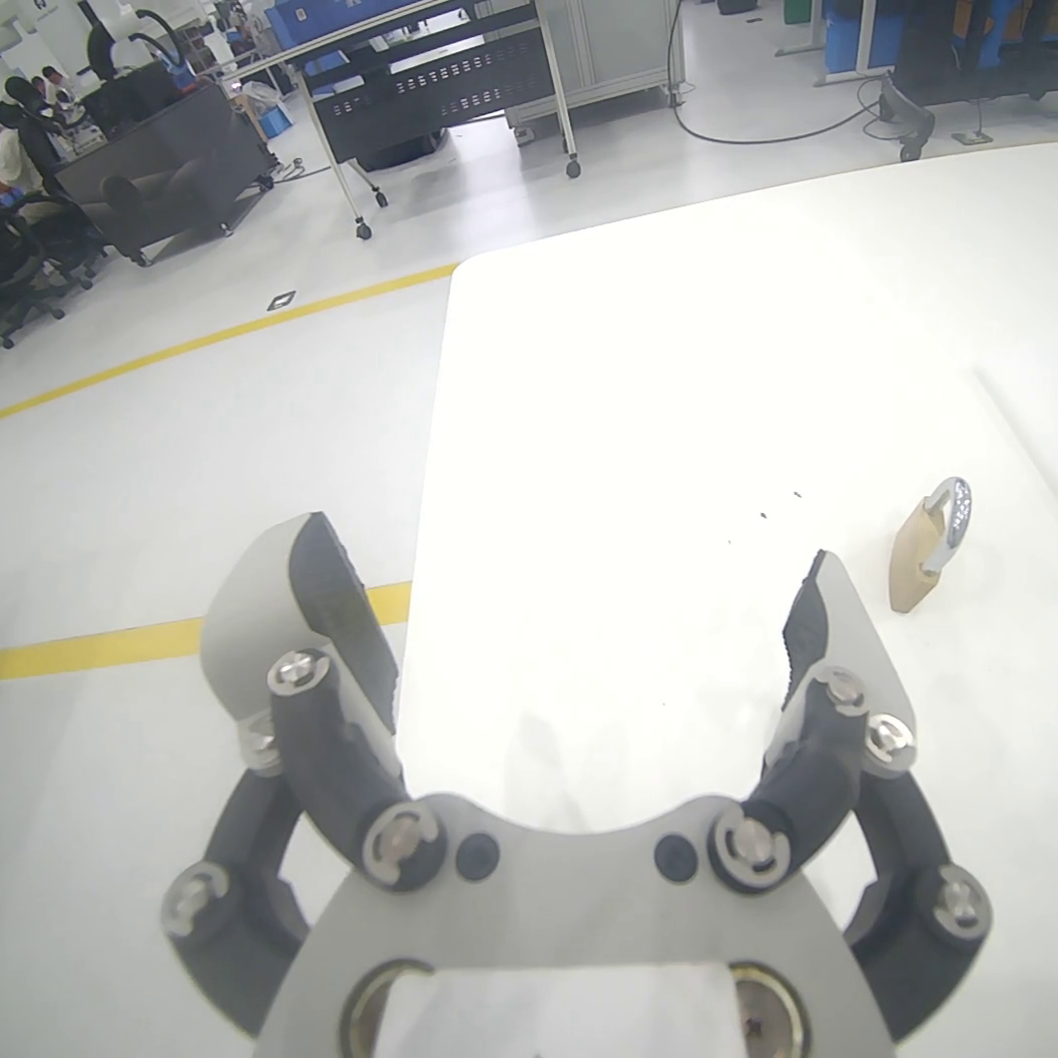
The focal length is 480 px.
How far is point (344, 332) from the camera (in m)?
1.970
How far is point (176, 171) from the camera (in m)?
2.839
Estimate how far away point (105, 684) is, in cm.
123.0
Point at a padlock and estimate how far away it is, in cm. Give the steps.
Pixel: (924, 556)
Endpoints: (889, 603), (964, 480)
Span in pixels = √((964 - 889)² + (603 - 480)²) = 144 px
True span ≈ 6.5 cm
Depth = focal length · true span / span in pixels = 480 · 6.5 / 144 = 21.7 cm
